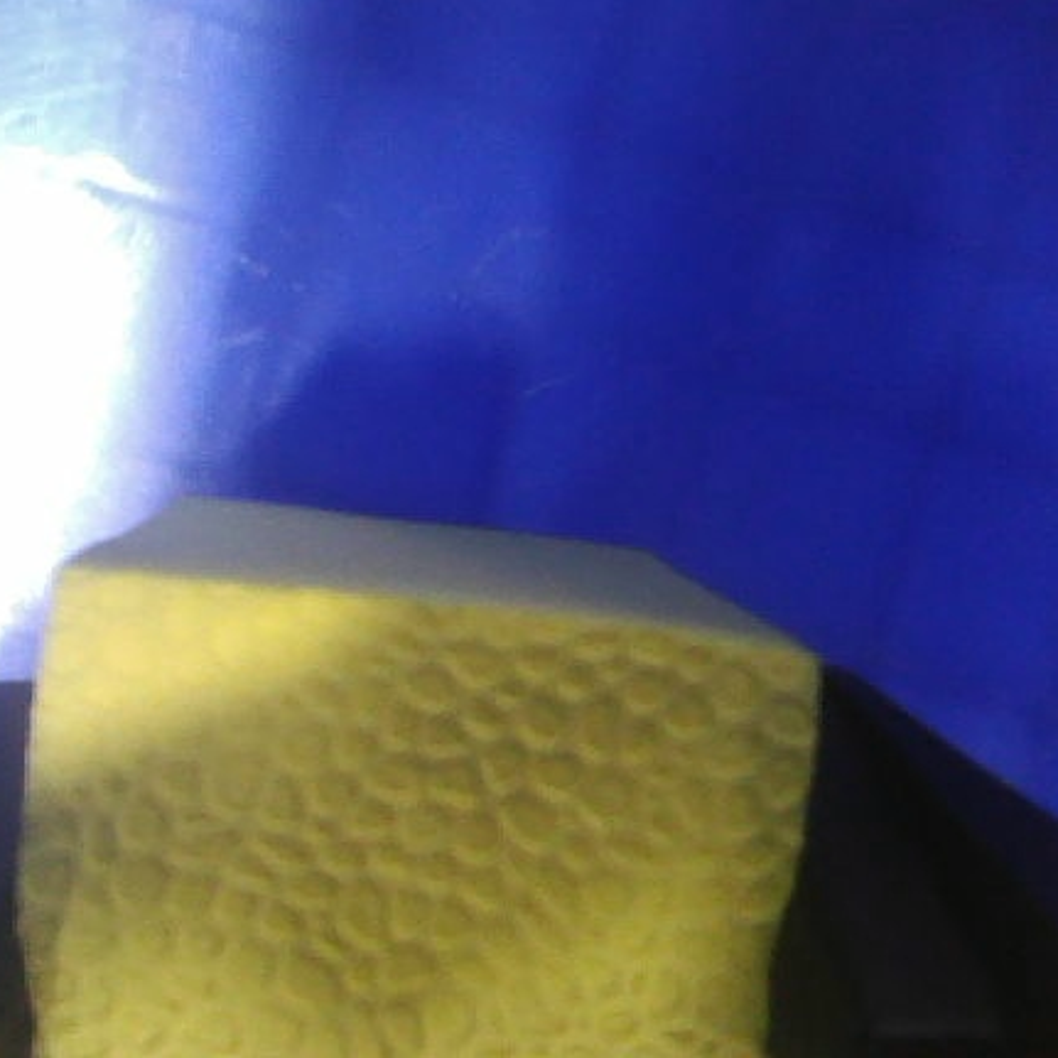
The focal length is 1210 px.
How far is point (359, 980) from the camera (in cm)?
8.3
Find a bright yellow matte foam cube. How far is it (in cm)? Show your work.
Pixel: (393, 789)
Edge pixels: (30, 779), (808, 779)
Size in pixels = 808 - 30 = 778 px
Real size ≈ 5.4 cm
Distance from the camera = focal length × real size / size in pixels = 1210 × 5.4 / 778 = 8.4 cm
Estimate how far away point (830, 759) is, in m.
0.094
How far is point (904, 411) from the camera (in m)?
0.147
